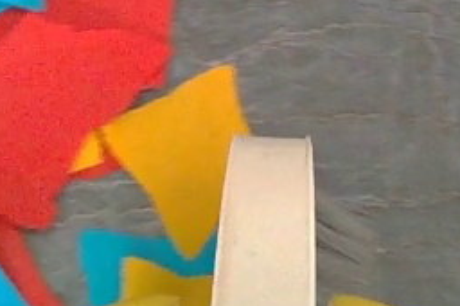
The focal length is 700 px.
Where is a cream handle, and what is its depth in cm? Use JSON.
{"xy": [263, 251], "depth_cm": 9.8}
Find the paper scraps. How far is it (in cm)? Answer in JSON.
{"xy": [40, 108], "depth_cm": 23.0}
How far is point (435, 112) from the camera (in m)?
0.27
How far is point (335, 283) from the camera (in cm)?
23.7
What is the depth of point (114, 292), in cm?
21.9
